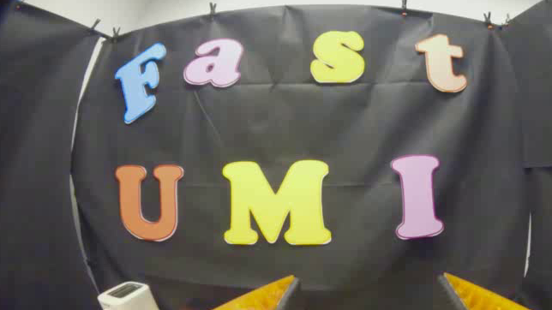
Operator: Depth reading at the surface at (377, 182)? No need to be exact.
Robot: It's roughly 82 cm from the lens.
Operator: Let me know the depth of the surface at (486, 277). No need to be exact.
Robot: I'd estimate 64 cm.
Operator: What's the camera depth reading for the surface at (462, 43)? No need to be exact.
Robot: Depth: 83 cm.
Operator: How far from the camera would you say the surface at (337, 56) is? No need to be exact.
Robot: I'd estimate 91 cm.
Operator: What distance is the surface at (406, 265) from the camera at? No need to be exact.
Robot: That's 73 cm.
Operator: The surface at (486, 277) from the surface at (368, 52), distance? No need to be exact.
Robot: Somewhere around 103 cm.
